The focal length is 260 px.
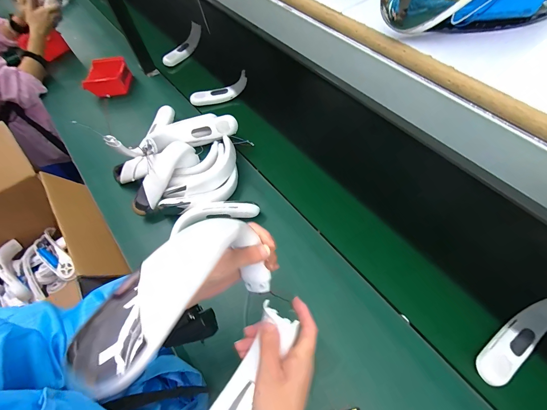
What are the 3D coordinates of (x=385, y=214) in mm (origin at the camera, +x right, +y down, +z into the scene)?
(377, 31, 891)

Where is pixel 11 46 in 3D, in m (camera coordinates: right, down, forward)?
(-1.053, -0.639, 1.066)

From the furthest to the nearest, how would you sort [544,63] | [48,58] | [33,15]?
[48,58]
[33,15]
[544,63]

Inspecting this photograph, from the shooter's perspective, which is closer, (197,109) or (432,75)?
(432,75)

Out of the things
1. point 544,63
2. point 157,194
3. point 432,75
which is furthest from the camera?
point 157,194

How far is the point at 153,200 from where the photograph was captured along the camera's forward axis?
2.183 feet

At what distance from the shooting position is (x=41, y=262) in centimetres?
72.7

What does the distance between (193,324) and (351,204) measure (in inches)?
28.16

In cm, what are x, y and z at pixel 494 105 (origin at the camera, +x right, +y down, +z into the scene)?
(15.7, -7.0, 18.8)

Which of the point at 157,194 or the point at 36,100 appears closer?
the point at 157,194

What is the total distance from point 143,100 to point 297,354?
98.3 centimetres

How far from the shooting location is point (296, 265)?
0.658 meters

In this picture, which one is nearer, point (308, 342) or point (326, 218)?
point (308, 342)

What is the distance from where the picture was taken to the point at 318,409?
0.472m

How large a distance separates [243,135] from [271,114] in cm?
12.9

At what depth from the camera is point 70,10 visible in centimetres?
122.4

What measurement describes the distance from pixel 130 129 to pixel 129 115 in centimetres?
5.8

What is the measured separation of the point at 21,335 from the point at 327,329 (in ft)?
1.652

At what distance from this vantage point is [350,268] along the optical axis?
60.9 centimetres

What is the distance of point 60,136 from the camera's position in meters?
1.110

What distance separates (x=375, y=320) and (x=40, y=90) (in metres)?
1.278

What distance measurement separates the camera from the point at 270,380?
0.832 feet

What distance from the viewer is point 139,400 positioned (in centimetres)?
35.5
